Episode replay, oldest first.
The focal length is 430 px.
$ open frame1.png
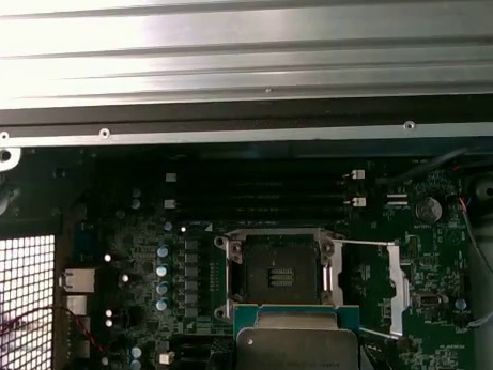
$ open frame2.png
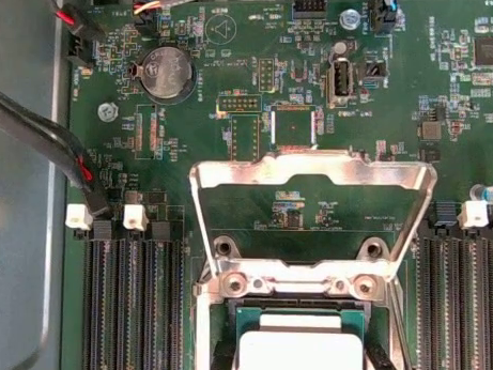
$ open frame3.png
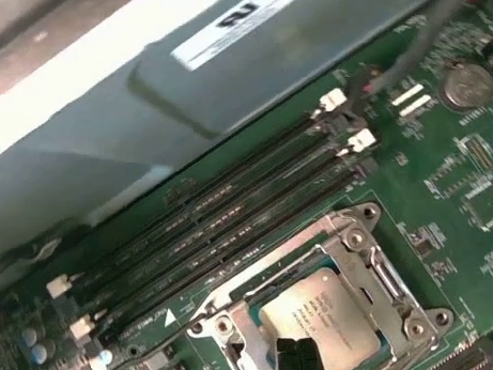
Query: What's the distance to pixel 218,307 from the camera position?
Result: Pixel 218,307 appears at a camera distance of 19.4 cm.
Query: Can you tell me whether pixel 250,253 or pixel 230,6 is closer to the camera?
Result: Weighing pixel 250,253 against pixel 230,6 for camera distance, the nearer is pixel 230,6.
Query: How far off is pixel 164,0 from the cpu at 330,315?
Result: The vector from the cpu at 330,315 to pixel 164,0 has a length of 16.2 cm.
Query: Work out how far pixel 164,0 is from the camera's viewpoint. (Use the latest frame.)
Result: From where the picture was taken, pixel 164,0 is about 4.6 cm away.
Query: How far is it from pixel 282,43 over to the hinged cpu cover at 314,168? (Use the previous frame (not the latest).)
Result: In the real scene, pixel 282,43 and the hinged cpu cover at 314,168 are separated by 7.8 cm, point to point.
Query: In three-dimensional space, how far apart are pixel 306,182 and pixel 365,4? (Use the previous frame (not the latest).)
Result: Measured point to point, pixel 306,182 and pixel 365,4 are 7.2 cm apart.
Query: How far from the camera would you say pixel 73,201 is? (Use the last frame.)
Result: From where the picture was taken, pixel 73,201 is about 15.3 cm away.
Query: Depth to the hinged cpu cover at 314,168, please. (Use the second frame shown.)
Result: The hinged cpu cover at 314,168 appears at a camera distance of 10.4 cm.
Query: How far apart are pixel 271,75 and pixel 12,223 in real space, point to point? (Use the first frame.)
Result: A string stretched from pixel 271,75 to pixel 12,223 would measure 22.8 cm.
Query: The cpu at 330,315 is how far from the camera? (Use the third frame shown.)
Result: The cpu at 330,315 sits 18.3 cm from the camera.
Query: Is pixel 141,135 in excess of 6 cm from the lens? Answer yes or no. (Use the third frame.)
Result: Yes
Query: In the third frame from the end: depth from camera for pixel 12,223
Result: Pixel 12,223 appears at a camera distance of 24.0 cm.
